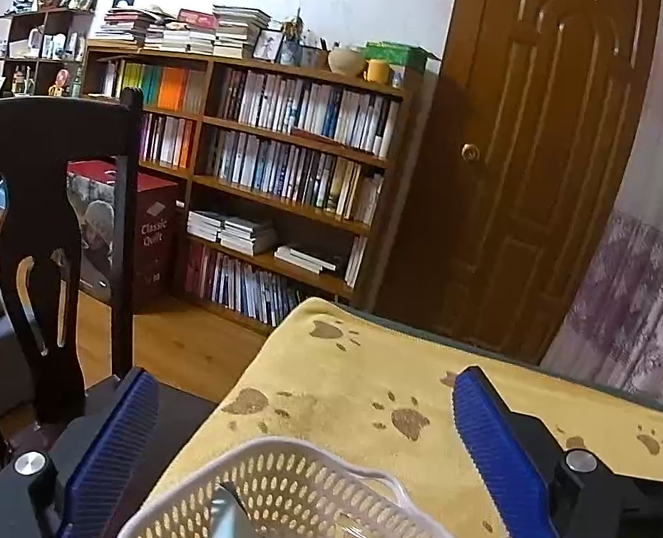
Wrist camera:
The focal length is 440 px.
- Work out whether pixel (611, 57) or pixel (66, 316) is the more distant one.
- Pixel (611, 57).
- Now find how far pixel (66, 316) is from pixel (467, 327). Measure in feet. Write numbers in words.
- Five feet.
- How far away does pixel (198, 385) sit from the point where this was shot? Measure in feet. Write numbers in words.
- Five feet.
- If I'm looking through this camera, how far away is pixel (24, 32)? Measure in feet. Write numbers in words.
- Seven feet.
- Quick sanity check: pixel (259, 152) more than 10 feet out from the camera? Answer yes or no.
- No.
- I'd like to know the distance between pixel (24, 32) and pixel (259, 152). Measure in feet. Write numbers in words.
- Seven feet.
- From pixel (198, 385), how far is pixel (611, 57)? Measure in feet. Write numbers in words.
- Seven feet.
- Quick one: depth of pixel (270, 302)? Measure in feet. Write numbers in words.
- Six feet.
